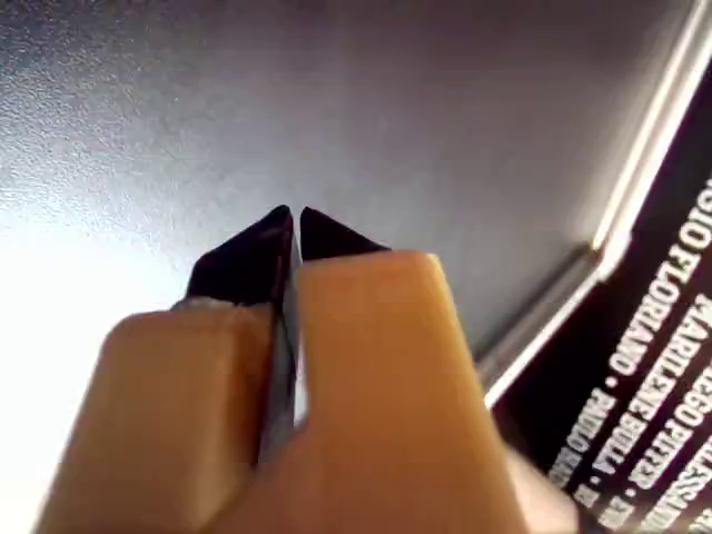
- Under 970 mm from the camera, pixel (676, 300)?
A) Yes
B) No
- A
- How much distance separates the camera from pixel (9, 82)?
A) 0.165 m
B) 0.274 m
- A
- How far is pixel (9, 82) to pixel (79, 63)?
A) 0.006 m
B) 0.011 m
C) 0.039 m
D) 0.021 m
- D
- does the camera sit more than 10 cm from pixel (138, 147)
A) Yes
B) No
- A
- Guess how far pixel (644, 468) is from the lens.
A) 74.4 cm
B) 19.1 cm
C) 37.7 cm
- A
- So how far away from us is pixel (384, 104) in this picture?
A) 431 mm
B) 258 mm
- B
